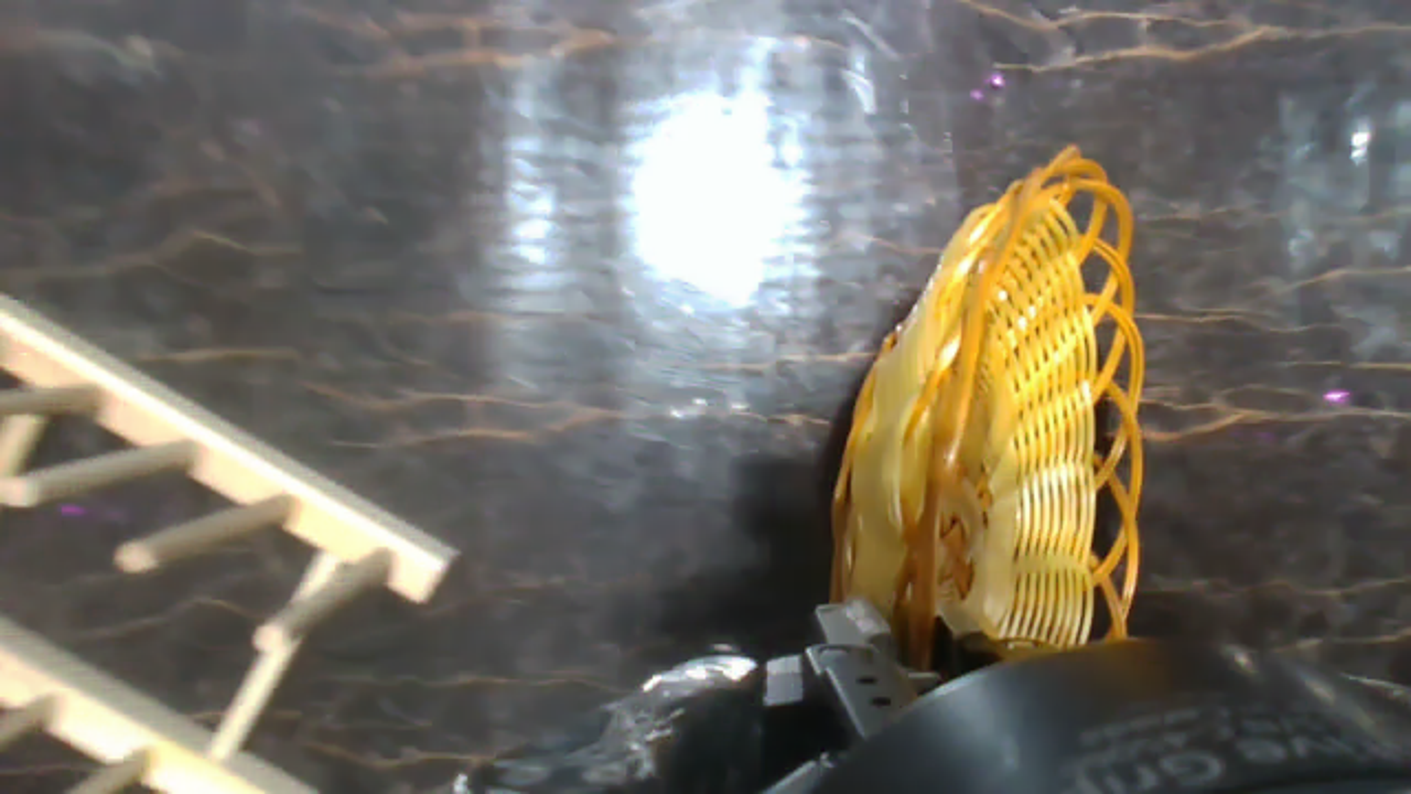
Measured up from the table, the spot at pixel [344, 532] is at 2.0cm.
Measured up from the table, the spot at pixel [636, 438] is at 0.0cm.
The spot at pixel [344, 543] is 1.9cm above the table.
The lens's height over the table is 39.5cm.
